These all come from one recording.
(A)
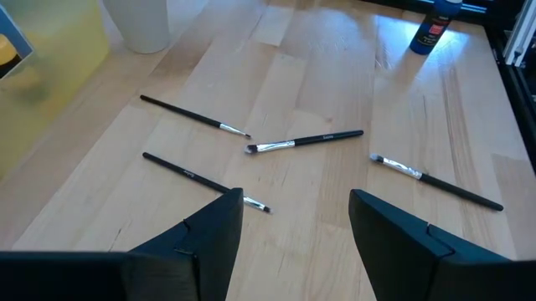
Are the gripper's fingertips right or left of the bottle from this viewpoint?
left
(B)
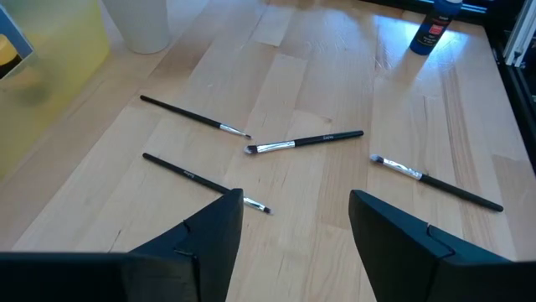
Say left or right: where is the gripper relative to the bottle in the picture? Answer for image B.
left
